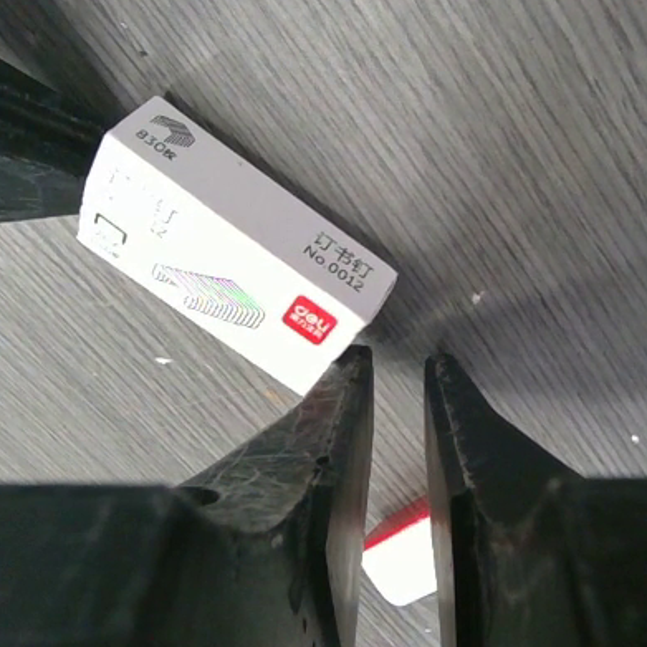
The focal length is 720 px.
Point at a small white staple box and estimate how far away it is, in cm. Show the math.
Location: (192, 220)
Edge pixels: (98, 153), (353, 340)
Span in the image = sqrt((353 - 98)**2 + (340 - 153)**2) = 316 px
True span ~ 5.4 cm
Distance = focal length * true span / span in the image = 720 * 5.4 / 316 = 12.3 cm
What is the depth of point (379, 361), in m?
0.154
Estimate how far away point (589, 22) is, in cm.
10.0
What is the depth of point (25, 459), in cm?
23.1
